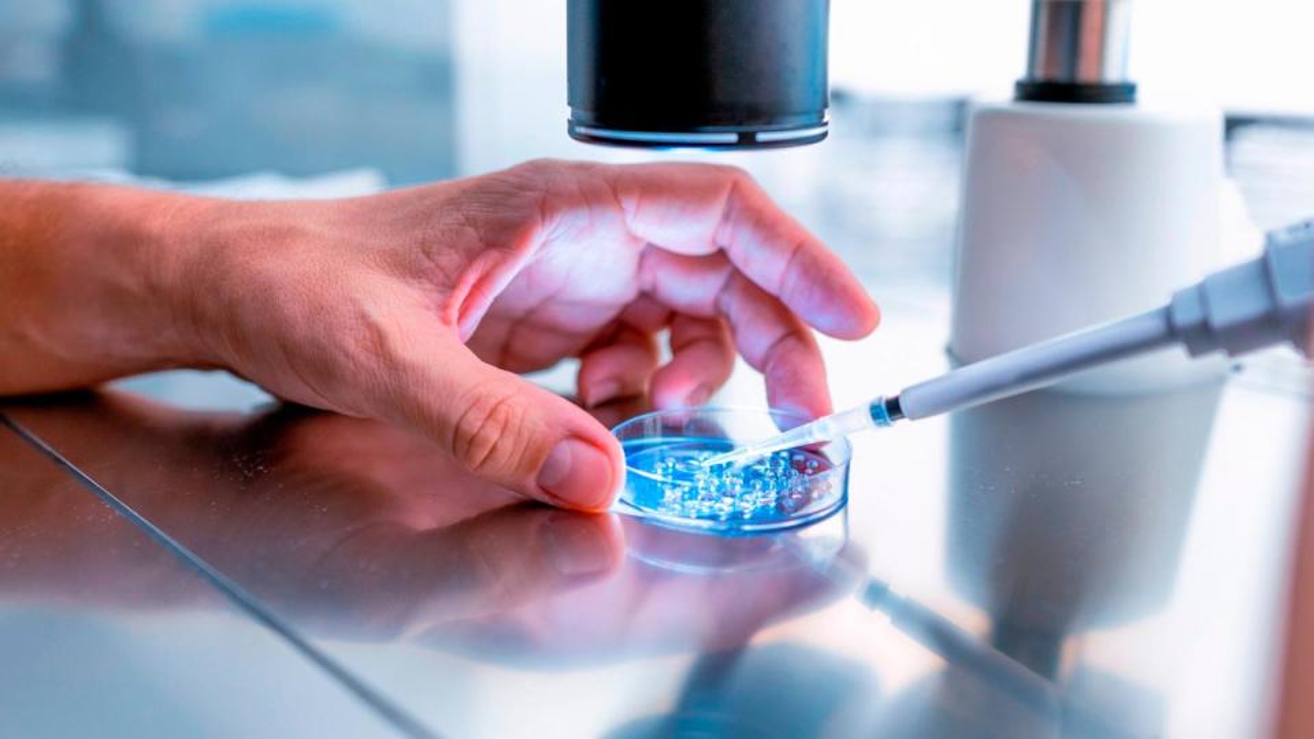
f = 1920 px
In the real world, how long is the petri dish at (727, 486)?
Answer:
2.2 in
